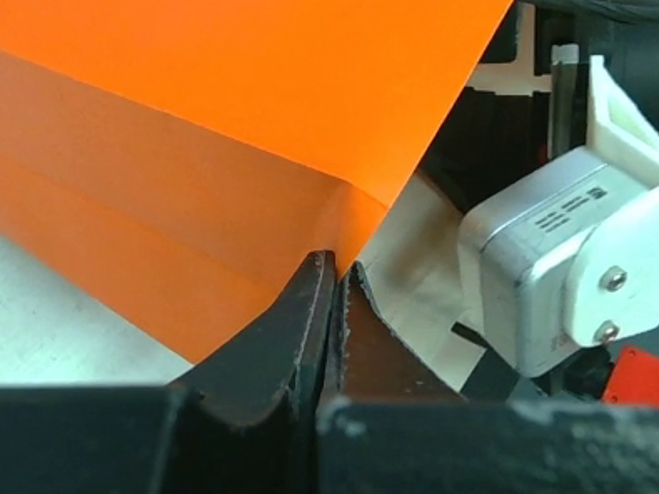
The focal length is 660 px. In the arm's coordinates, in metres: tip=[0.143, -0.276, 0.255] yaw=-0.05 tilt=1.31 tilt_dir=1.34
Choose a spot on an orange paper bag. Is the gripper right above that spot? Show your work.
Orange paper bag: pixel (181, 57)
Spot straight below the gripper: (211, 319)
Gap right in the image ≈ -0.032 m
Gap up in the image ≈ 0.061 m
Image right, in the arm's axes = (cos(yaw), sin(yaw)) = (cos(-0.05), sin(-0.05)) = (0.999, -0.050)
Image up, in the arm's axes = (-sin(yaw), cos(yaw)) = (0.050, 0.999)
Move = gap right × image right + gap up × image up = -0.032 × (0.999, -0.050) + 0.061 × (0.050, 0.999) = (-0.029, 0.063) m
Target = tip + move = (0.143, -0.276) + (-0.029, 0.063) = (0.114, -0.213) m
Distance to move = √((-0.029)² + 0.063²) = 0.069 m
Lined up (within 0.02 m)? 0.069 ≥ 0.02, so no
